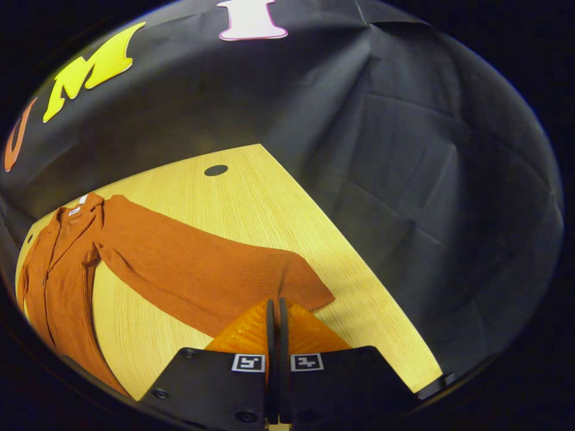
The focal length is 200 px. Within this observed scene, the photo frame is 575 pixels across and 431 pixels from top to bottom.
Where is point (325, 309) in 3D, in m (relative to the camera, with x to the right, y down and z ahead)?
(0.038, 0.101, 0.161)

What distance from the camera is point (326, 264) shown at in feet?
0.671

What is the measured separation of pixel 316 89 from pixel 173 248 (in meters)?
0.577

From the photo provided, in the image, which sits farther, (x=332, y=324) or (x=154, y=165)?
(x=154, y=165)

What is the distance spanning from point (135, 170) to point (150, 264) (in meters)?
0.412

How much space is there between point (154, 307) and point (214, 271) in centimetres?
8.9

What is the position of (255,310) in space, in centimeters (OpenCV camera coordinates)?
(-2.2, 7.7, 11.9)

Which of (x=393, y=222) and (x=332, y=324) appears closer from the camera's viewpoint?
(x=332, y=324)

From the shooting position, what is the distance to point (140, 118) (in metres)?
0.311

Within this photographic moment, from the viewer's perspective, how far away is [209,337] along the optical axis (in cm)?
13.2

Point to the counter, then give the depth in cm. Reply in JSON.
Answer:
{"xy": [252, 197], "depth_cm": 30.9}

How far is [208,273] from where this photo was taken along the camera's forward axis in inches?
7.61

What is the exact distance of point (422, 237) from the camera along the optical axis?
459 mm

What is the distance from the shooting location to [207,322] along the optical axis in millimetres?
145

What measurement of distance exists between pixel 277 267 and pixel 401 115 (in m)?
0.551

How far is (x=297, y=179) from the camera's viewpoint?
26.80 inches

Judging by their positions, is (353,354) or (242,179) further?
(242,179)

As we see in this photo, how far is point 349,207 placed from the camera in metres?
0.673
